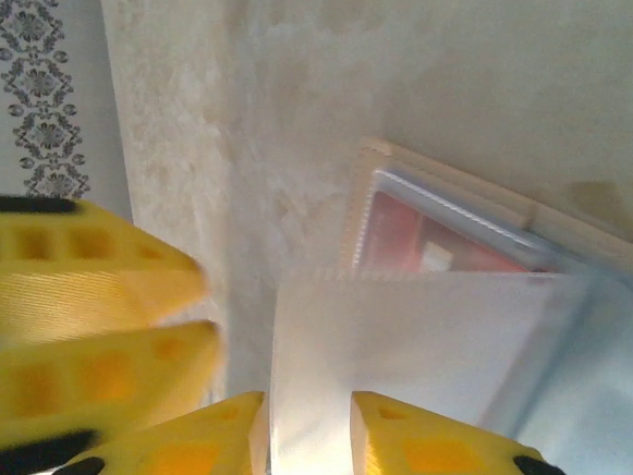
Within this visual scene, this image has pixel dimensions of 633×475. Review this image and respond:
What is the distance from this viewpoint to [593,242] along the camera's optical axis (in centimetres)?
9.0

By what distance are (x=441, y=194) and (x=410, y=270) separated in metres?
0.027

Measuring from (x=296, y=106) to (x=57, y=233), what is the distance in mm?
105

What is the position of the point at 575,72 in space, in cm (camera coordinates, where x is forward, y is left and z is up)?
(8.8, -5.2, 3.3)

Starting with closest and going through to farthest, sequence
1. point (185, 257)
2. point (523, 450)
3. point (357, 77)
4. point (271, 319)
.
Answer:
1. point (523, 450)
2. point (185, 257)
3. point (357, 77)
4. point (271, 319)

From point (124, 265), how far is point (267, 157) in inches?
4.35

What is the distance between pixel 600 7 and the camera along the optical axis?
0.273 feet

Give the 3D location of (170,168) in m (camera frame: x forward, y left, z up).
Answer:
(0.343, 0.117, 0.055)

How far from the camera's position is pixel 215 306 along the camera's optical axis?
0.307 m

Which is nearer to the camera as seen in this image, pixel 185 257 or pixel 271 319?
pixel 185 257

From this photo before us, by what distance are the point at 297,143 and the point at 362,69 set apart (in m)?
0.047

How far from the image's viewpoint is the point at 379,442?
0.222 ft

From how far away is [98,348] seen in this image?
0.290ft

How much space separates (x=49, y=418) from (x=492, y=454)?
0.078m

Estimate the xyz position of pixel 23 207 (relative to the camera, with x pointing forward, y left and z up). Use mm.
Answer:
(104, 73, 7)

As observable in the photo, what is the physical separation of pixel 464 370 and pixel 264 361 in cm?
16.0

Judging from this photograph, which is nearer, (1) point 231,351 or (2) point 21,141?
(1) point 231,351

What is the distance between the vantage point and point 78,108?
1.711 ft

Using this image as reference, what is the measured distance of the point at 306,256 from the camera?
0.616 ft

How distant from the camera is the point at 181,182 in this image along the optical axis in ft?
1.062

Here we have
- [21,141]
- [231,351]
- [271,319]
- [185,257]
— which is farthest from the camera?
[21,141]

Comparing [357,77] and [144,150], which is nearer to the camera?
[357,77]

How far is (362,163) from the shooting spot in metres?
0.147
